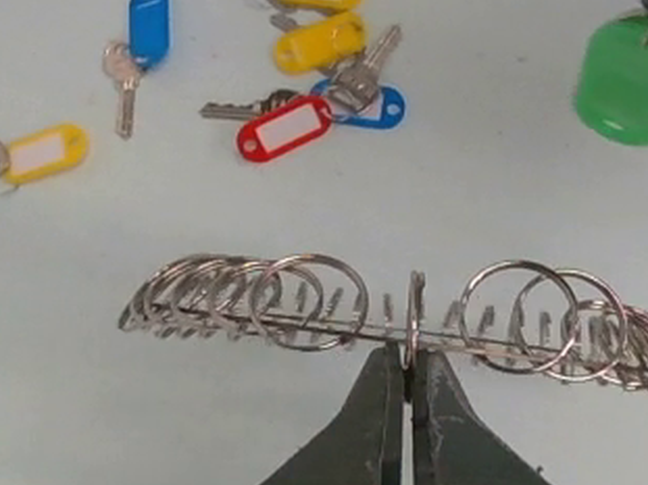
Any idea how far the point at (582, 50) is from the point at (13, 161) (mm)? 290
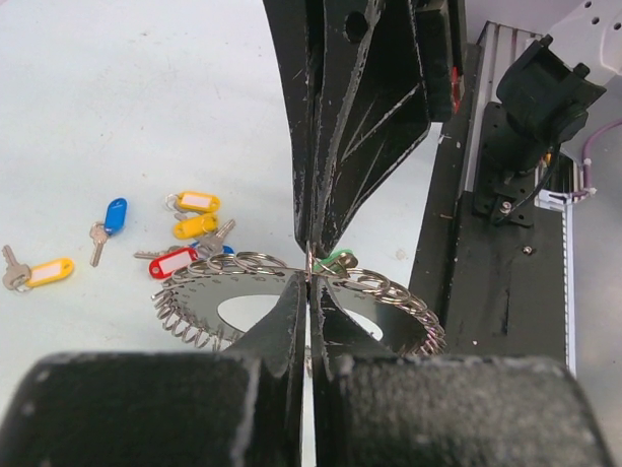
Any idea how far the point at (576, 195) is from the point at (427, 196) (mm)? 187
